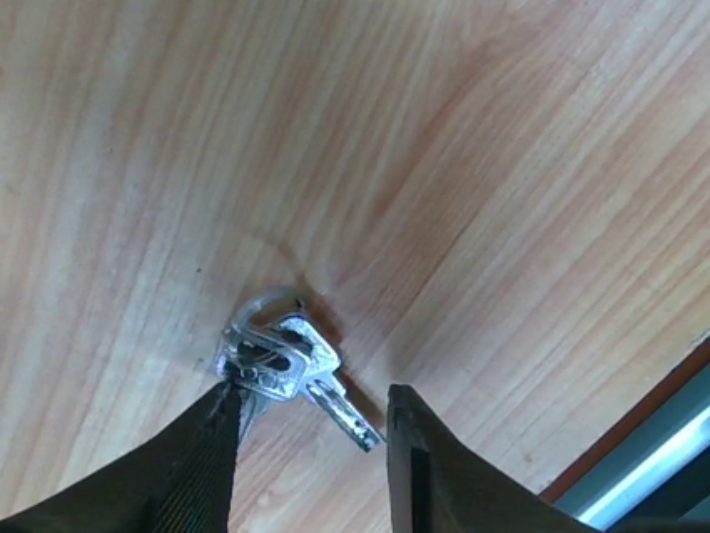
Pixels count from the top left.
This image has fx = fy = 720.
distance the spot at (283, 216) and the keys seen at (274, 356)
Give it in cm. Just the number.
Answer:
3.1
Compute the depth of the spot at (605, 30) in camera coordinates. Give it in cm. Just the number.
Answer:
11.5
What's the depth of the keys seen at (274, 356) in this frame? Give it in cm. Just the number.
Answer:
14.6
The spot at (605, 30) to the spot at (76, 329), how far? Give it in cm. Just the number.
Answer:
11.3
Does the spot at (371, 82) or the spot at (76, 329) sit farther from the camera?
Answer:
spot at (76, 329)
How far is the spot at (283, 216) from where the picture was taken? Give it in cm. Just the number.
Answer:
13.2
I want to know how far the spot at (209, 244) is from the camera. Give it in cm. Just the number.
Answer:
13.5
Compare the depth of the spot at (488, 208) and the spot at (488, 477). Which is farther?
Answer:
spot at (488, 208)
